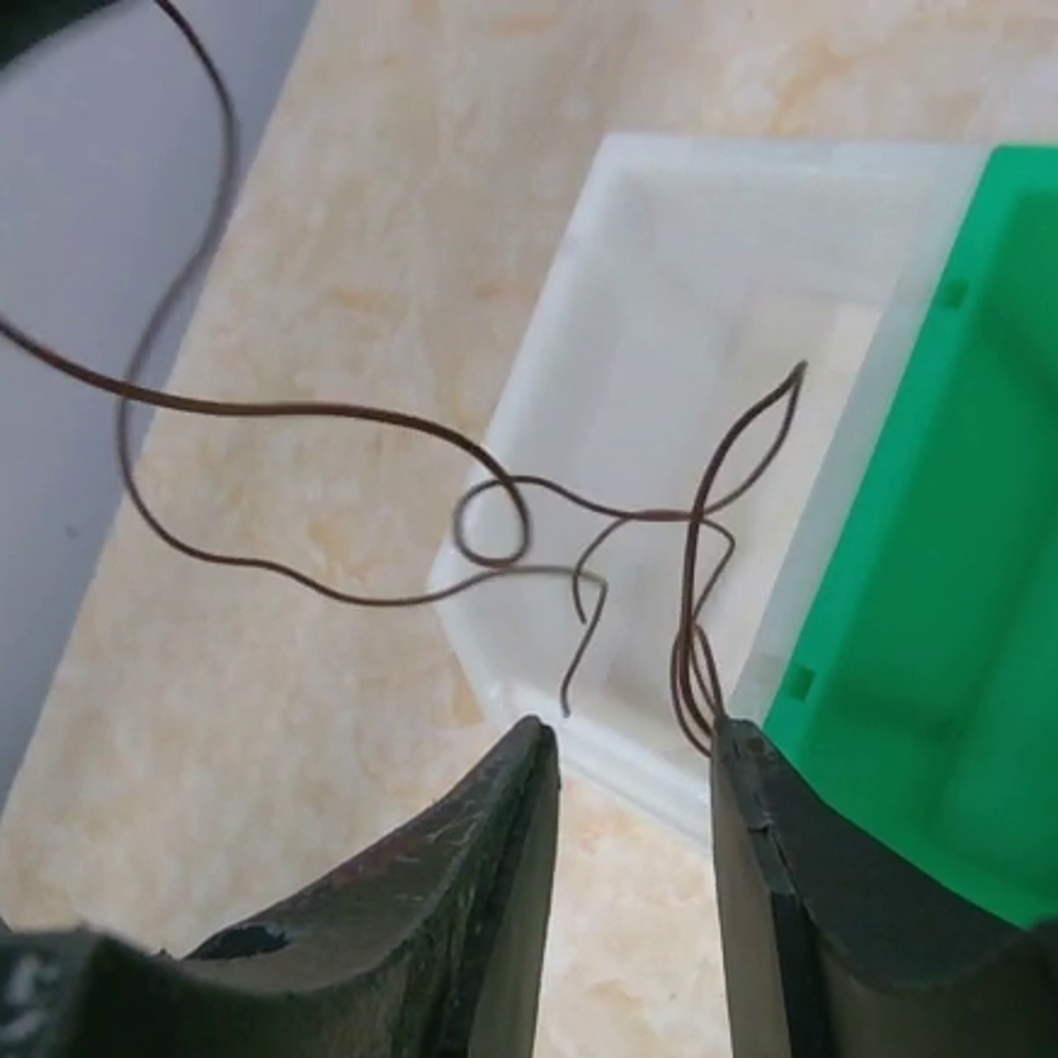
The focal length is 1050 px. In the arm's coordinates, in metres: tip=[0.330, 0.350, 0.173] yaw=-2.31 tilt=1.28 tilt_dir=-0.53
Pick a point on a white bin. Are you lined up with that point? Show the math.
White bin: at (753, 248)
Where the gripper would land if lowered straight down: (996, 836)
Offset right in the picture ~ -0.039 m
Offset up in the picture ~ 0.169 m
Picture right, in the arm's axes = (cos(yaw), sin(yaw)) = (cos(-2.31), sin(-2.31)) = (-0.674, -0.739)
Picture up, in the arm's axes = (-sin(yaw), cos(yaw)) = (0.739, -0.674)
Move = offset right * picture right + offset up * picture up = -0.039 * (-0.674, -0.739) + 0.169 * (0.739, -0.674) = (0.151, -0.085) m
Goal = tip + move = (0.330, 0.350) + (0.151, -0.085) = (0.481, 0.265) m
Distance to move = sqrt(0.151**2 + (-0.085)**2) = 0.173 m
Lined up (within 0.02 m)? 0.173 >= 0.02, so no
